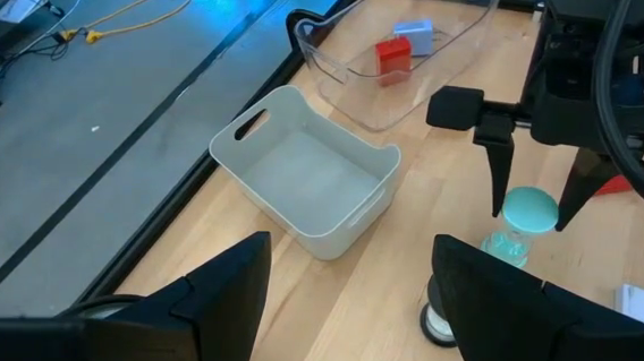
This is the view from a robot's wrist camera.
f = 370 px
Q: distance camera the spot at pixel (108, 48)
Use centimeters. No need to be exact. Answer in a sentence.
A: In camera coordinates, the spot at pixel (108, 48) has a depth of 231 centimeters.
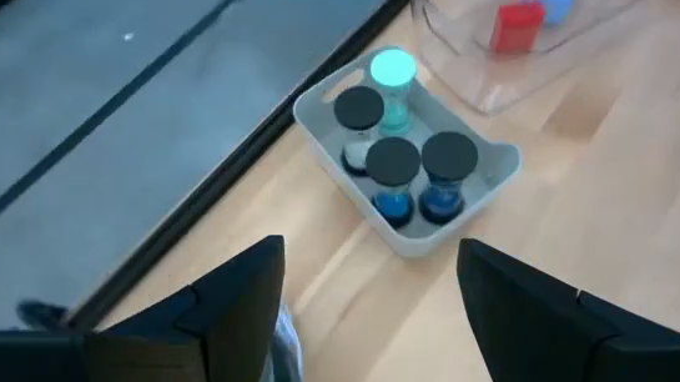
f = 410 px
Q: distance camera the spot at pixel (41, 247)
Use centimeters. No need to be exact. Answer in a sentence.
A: In camera coordinates, the spot at pixel (41, 247) has a depth of 139 centimeters.
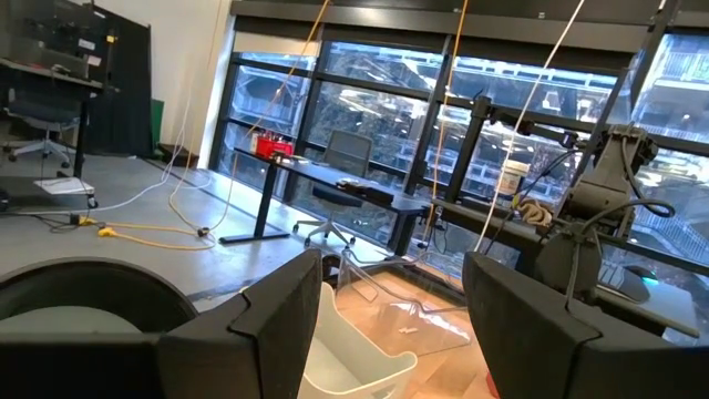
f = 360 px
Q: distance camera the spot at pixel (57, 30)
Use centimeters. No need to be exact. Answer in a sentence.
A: In camera coordinates, the spot at pixel (57, 30) has a depth of 241 centimeters.
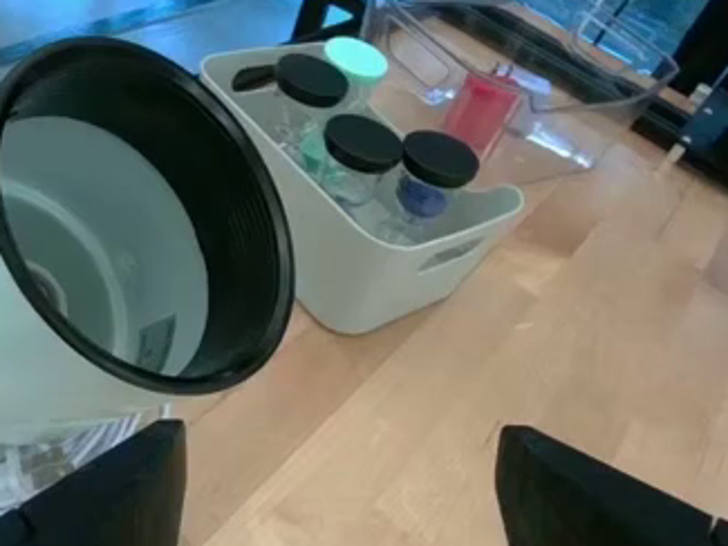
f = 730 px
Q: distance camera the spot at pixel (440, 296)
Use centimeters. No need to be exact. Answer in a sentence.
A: In camera coordinates, the spot at pixel (440, 296) has a depth of 49 centimeters.
